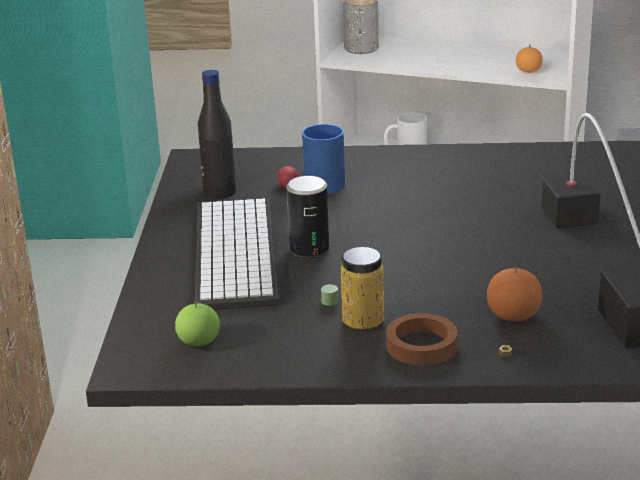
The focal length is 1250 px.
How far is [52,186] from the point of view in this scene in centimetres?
346.2

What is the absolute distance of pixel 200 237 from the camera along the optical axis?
6.887 ft

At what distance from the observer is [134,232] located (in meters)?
3.544

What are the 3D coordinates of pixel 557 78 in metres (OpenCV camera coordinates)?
(0.551, -0.375, 2.895)

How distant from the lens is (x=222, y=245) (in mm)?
2065

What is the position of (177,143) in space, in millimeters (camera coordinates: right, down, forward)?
(-472, -319, 4127)

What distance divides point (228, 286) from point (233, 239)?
0.521 ft

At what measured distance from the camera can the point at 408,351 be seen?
1752mm

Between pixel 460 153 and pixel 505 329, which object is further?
pixel 460 153

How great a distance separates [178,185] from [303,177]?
36.6 centimetres

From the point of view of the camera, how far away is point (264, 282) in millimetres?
1951

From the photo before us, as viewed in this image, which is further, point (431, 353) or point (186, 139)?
point (186, 139)

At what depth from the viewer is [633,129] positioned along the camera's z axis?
9.484ft

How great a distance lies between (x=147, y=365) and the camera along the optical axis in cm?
178.2

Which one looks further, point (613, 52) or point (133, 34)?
point (133, 34)

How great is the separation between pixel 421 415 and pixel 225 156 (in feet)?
2.721

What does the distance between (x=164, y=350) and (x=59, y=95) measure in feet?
5.518
